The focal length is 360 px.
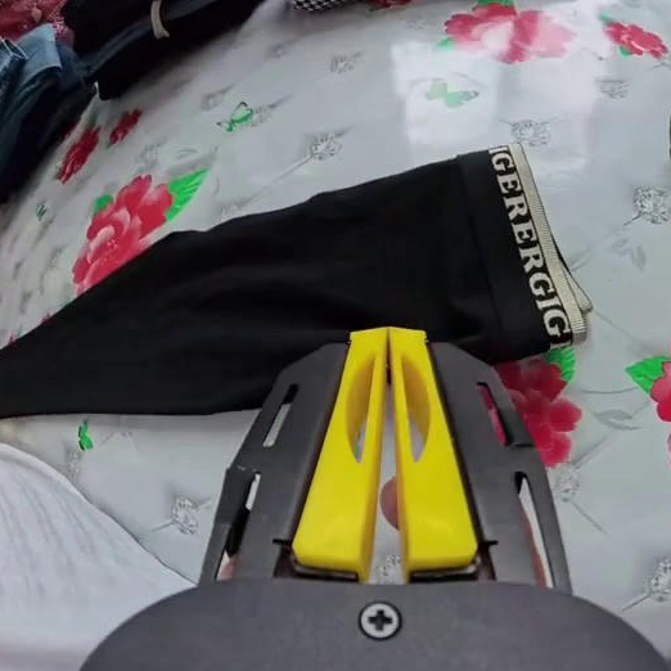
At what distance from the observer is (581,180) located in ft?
0.773

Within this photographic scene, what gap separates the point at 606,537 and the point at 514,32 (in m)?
0.497

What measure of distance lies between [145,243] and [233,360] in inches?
8.36

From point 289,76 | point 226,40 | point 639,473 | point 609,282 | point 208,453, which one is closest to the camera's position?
point 639,473

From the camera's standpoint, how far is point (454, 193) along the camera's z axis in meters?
0.235

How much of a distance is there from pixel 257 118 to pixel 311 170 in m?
0.130

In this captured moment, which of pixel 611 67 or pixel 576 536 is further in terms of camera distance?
pixel 611 67

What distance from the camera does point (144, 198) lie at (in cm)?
42.2

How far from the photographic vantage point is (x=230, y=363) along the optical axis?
303 millimetres

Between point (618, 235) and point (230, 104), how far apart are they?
0.463 m

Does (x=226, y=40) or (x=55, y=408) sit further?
(x=226, y=40)

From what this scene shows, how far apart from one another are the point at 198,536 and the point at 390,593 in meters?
0.300

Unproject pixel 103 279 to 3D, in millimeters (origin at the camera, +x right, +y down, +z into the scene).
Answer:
(-287, -69, 393)

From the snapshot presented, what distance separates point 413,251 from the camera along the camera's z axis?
0.829ft

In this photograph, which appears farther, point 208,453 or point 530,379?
point 208,453

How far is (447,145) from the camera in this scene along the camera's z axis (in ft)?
0.929

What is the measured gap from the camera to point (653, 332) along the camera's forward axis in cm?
19.4

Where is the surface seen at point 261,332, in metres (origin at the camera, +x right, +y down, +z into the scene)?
(-0.062, -0.003, 0.297)

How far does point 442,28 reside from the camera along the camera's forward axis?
1.063 feet

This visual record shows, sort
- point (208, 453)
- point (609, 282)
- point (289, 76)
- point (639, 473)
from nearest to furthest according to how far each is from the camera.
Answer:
point (639, 473)
point (609, 282)
point (208, 453)
point (289, 76)

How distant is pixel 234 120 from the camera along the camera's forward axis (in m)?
0.395

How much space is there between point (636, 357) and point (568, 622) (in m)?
0.237

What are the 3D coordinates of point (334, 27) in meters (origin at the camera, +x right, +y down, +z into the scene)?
(-0.009, -0.417, 0.386)
